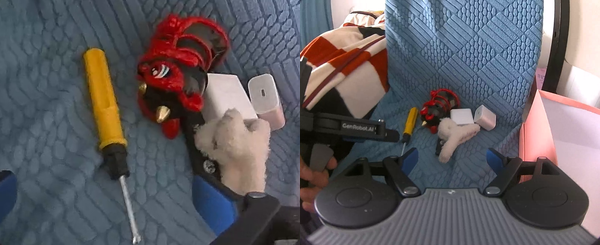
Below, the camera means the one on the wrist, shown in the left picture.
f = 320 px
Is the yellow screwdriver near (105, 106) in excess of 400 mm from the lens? no
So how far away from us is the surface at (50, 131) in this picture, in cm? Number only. 22.4
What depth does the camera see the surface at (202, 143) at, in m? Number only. 0.268
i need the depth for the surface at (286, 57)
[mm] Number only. 310
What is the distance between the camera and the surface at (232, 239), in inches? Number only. 3.0
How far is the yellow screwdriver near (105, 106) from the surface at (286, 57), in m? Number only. 0.194
